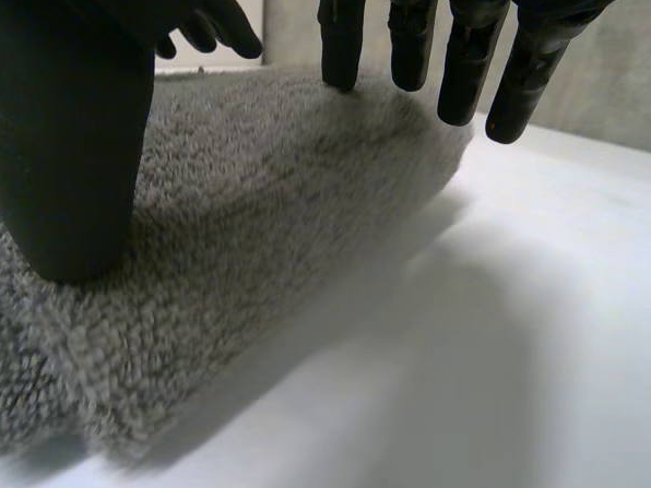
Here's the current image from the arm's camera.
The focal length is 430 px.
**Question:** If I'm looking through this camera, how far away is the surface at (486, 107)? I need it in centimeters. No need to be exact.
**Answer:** 59

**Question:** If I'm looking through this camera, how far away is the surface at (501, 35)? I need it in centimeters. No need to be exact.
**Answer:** 56

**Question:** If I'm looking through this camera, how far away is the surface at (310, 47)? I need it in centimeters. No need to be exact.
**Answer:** 78

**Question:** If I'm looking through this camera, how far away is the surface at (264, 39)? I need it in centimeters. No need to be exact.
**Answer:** 85

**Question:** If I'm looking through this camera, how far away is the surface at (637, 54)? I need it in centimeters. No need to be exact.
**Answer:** 47

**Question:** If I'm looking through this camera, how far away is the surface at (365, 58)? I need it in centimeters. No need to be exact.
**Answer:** 70

